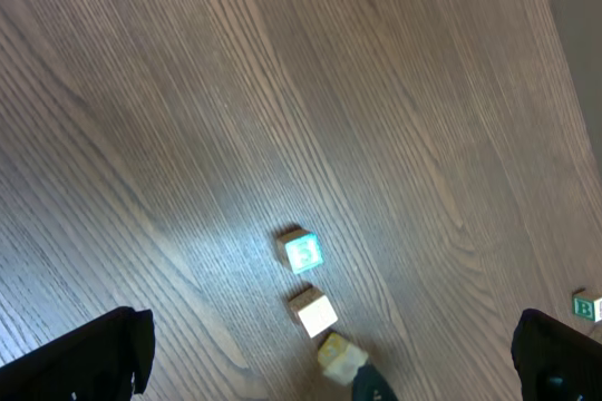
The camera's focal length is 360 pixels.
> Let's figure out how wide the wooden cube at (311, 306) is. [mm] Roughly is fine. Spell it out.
Thirty-one millimetres.
